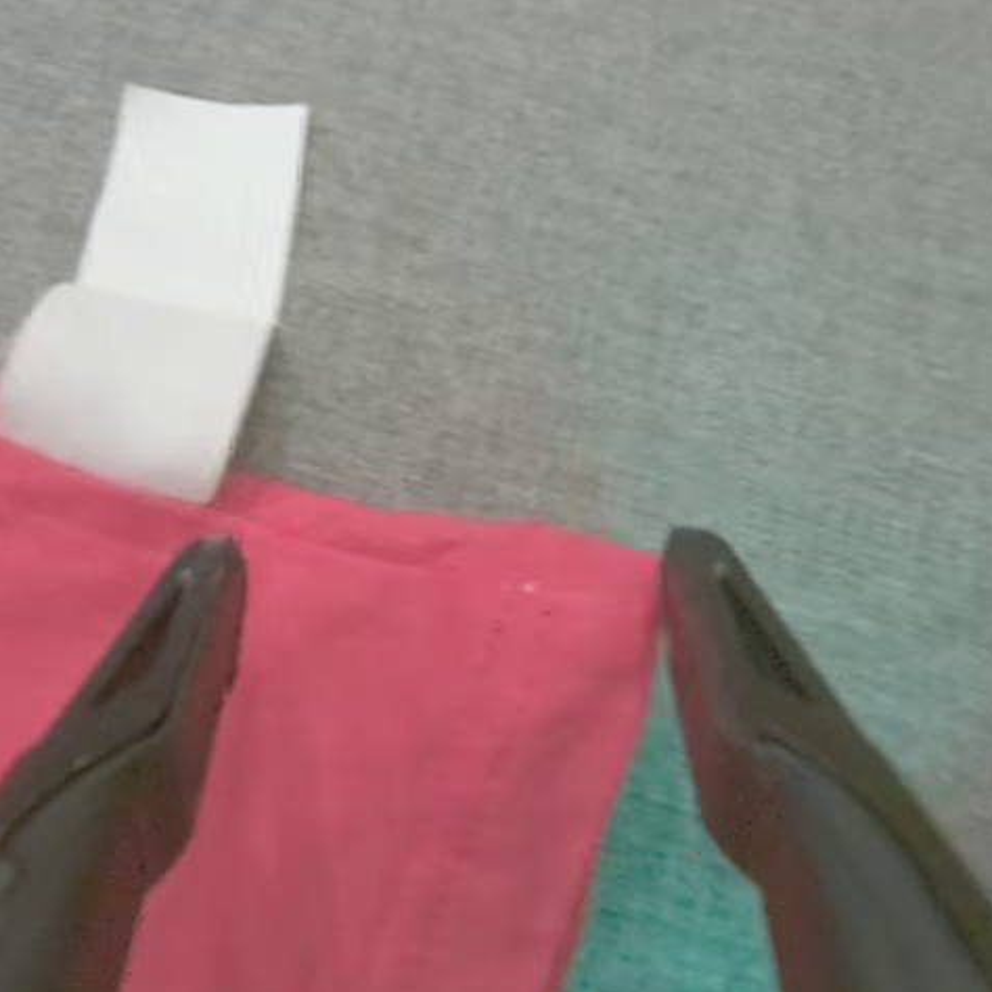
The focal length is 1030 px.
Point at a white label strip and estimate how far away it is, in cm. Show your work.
Location: (164, 319)
Endpoints: (81, 249), (279, 317)
Apparent size = sqrt((279 - 81)**2 + (317 - 249)**2) = 209 px
Actual size ~ 2.7 cm
Depth = focal length * actual size / apparent size = 1030 * 2.7 / 209 = 13.3 cm
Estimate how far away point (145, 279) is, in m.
0.132
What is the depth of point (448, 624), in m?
0.114
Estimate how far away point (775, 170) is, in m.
0.151
